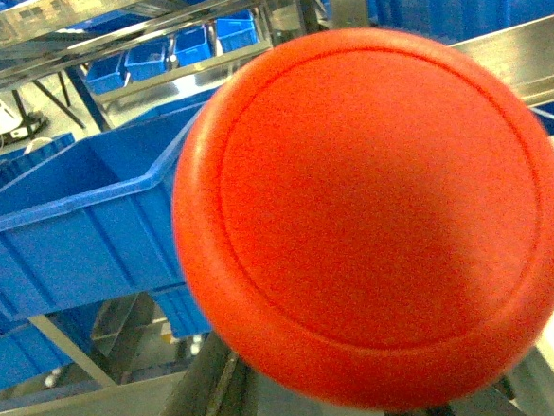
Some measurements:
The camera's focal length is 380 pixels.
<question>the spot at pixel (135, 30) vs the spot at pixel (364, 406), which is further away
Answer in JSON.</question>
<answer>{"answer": "spot at pixel (135, 30)"}</answer>
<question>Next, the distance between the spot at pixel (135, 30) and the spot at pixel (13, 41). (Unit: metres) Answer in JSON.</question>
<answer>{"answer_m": 0.292}</answer>
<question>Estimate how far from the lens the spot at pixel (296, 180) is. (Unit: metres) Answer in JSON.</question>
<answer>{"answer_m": 0.069}</answer>
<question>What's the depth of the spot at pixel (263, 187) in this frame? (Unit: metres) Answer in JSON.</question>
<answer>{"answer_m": 0.069}</answer>
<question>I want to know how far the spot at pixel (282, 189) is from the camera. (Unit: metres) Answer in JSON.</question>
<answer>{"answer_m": 0.069}</answer>
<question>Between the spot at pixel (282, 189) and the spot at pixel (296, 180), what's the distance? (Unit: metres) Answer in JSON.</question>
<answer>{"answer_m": 0.003}</answer>
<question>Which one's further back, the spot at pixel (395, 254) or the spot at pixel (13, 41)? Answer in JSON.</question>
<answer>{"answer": "spot at pixel (13, 41)"}</answer>
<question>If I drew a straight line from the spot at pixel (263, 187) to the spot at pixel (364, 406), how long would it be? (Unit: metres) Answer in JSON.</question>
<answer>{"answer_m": 0.041}</answer>
